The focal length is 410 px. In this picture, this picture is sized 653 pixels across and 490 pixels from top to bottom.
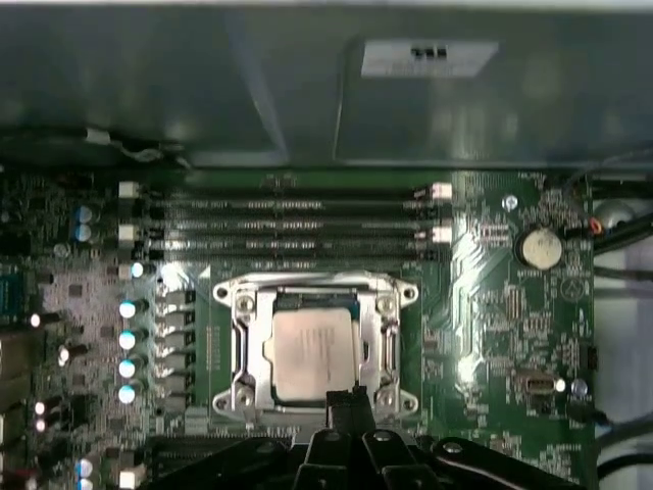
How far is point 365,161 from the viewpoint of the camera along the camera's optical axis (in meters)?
0.199

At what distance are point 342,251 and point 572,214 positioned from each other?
12.1cm

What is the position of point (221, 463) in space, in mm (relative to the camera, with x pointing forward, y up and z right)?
(98, -52, -25)

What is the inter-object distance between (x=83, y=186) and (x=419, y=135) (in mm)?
167

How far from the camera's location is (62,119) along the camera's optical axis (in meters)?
0.145

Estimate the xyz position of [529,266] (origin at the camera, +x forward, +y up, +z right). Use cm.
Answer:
(20.4, -0.9, 10.4)

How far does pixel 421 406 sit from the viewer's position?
204mm

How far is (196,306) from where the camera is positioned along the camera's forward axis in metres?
0.204

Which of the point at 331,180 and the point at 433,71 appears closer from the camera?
the point at 433,71

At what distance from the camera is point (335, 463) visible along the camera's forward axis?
3.68 inches

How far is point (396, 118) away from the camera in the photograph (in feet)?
0.459

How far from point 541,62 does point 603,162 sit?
13.0 centimetres

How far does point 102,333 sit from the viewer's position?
0.662ft

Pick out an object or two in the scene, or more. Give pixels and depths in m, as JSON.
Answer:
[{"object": "cpu cover", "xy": [242, 348], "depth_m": 0.198}, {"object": "coin battery", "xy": [538, 246], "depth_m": 0.201}]

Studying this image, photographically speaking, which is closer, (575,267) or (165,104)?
(165,104)

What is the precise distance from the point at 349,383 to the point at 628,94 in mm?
156

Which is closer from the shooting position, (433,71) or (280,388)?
(433,71)

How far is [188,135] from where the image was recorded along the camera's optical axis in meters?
0.164
